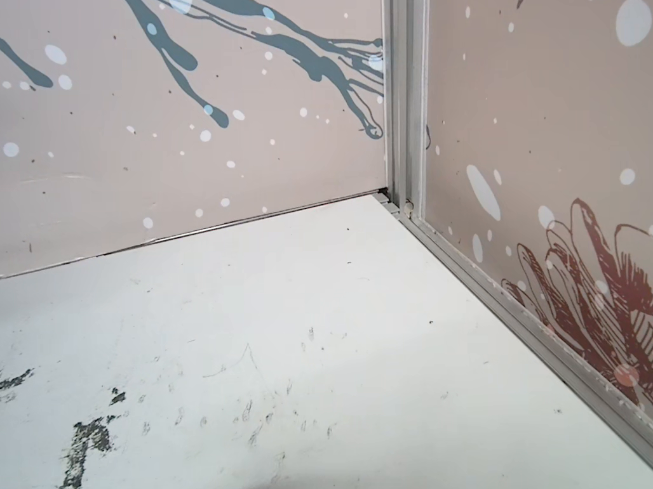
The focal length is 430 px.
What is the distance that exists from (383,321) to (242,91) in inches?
10.93

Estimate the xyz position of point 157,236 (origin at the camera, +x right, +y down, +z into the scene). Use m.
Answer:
(-0.176, -0.005, 0.506)

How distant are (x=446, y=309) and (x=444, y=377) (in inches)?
2.67

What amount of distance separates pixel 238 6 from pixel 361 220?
220mm

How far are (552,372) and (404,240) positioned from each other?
7.46 inches

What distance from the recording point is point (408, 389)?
274 mm

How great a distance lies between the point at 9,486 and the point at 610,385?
1.311ft

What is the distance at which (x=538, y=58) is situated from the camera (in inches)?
12.00

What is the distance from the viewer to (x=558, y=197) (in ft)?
1.026

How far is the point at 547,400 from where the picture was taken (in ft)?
0.818

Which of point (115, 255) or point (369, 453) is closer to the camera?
point (369, 453)

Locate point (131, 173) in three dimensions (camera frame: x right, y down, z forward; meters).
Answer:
(-0.188, -0.064, 0.478)

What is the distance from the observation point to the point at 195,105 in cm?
46.9

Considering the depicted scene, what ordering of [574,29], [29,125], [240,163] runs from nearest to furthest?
[574,29] < [29,125] < [240,163]

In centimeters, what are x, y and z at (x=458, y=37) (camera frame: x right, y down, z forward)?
(12.5, -18.1, 40.0)

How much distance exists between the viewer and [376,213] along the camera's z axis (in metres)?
0.480

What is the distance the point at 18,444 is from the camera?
11.02 inches

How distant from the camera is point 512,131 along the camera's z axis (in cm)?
34.9

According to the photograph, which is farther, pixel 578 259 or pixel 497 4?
pixel 497 4

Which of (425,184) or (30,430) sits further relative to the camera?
(425,184)

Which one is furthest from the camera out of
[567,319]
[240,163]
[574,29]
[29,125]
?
[240,163]

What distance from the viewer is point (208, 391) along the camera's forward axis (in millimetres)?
296

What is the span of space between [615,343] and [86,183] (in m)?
0.496
